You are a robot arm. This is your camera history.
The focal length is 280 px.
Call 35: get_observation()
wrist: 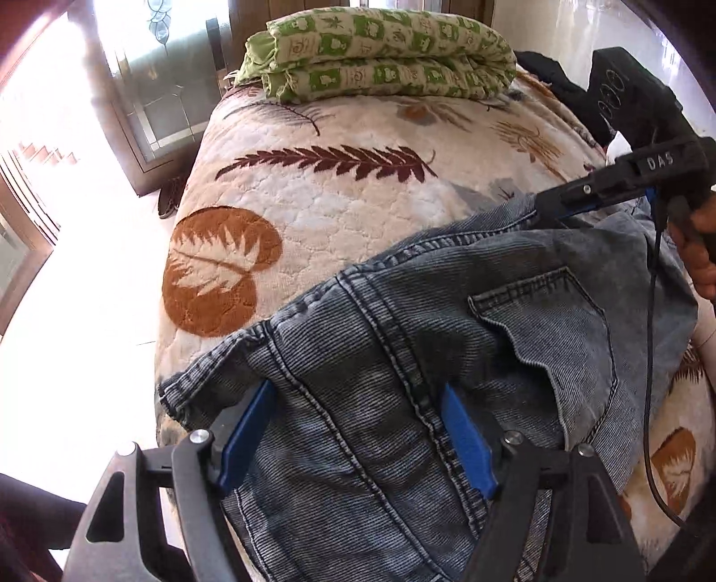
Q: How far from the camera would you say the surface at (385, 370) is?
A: 10.9 cm.
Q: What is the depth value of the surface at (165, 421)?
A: 14.0 cm.
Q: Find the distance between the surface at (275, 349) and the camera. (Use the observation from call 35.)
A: 11.2 cm.
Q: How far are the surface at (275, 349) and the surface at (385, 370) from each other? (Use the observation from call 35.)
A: 4.7 cm.
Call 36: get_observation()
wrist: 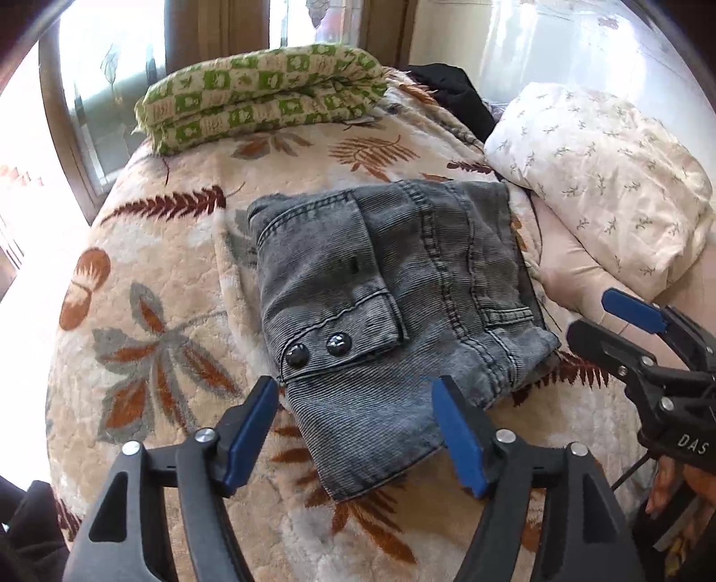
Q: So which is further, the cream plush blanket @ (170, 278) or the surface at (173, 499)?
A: The cream plush blanket @ (170, 278).
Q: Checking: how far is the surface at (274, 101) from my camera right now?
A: 37.8 cm.
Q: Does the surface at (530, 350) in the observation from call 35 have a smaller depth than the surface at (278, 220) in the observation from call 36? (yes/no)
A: Yes.
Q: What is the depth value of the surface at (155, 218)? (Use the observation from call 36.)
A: 25.9 cm.
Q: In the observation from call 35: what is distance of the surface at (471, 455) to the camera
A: 7.2 cm.
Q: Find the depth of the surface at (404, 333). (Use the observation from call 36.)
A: 15.0 cm.
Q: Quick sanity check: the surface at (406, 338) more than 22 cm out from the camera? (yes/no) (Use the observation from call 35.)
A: No.
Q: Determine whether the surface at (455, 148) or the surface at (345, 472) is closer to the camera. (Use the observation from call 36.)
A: The surface at (345, 472).
